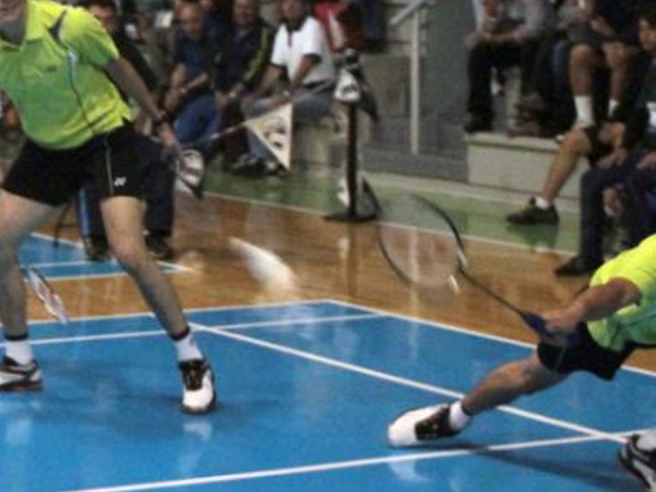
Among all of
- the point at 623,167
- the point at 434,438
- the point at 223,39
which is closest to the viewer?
the point at 434,438

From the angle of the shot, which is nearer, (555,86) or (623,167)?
(623,167)

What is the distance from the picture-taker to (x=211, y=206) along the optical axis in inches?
602

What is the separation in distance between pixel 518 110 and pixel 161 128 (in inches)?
288

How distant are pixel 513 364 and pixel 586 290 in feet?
3.95

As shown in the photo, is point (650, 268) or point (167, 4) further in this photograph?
point (167, 4)

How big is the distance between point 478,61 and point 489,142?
741 mm

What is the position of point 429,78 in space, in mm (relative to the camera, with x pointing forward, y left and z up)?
(17186, -906, 1502)

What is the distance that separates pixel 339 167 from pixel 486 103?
196cm

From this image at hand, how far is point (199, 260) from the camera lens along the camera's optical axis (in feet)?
41.2

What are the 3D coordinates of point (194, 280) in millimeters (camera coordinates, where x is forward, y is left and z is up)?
(11725, 811, -211)

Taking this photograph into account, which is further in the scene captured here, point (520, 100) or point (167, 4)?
point (167, 4)

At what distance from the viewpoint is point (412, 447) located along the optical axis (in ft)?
24.5

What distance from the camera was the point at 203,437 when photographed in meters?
7.64

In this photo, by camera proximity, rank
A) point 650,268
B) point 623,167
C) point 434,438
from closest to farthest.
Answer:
1. point 650,268
2. point 434,438
3. point 623,167

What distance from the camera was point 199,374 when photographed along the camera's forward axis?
8101mm

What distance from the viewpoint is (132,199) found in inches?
316

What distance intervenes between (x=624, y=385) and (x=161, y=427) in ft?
7.36

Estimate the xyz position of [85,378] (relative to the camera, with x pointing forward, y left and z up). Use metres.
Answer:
(8.80, 1.11, -0.60)

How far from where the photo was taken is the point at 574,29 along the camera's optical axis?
14.4 m

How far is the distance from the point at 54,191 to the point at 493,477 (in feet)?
7.72

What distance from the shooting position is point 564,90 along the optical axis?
1447cm

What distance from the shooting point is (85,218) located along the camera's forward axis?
12.6 metres
